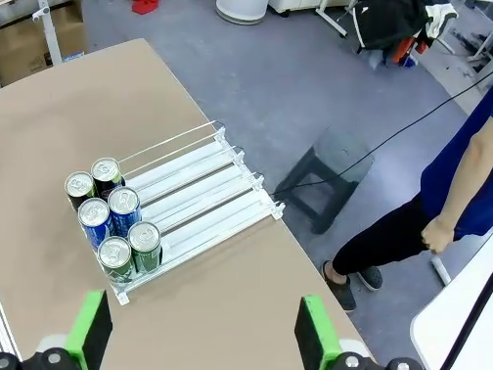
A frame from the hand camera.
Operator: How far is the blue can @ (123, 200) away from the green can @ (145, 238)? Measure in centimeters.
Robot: 7.6 cm
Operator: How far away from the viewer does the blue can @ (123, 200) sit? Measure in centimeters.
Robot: 56.9 cm
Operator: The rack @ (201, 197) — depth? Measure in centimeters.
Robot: 74.0 cm
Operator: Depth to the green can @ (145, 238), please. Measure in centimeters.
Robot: 54.4 cm
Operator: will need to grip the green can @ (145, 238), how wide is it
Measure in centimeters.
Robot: 4.6 cm
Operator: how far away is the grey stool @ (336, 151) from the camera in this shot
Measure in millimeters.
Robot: 1448 mm
